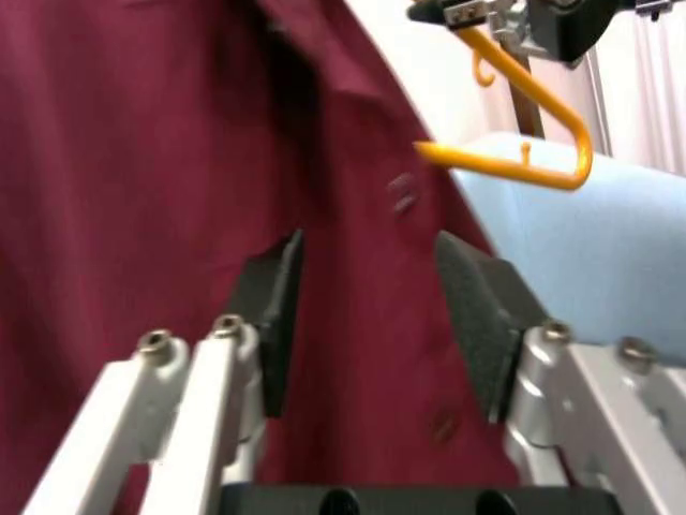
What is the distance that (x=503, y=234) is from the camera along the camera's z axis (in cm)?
75.3

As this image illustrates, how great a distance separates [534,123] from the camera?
819mm

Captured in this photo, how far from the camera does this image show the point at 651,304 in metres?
0.56

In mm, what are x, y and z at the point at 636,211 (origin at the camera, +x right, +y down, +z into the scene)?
(472, -59, 546)

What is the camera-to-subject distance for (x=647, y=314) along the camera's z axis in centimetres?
56.9

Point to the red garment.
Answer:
(161, 193)

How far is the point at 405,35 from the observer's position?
769 mm

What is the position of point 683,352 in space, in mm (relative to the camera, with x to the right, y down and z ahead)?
(545, 108, 547)

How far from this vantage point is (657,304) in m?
0.55

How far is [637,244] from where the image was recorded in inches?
21.74

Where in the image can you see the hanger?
(525, 161)

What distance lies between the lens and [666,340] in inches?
21.83
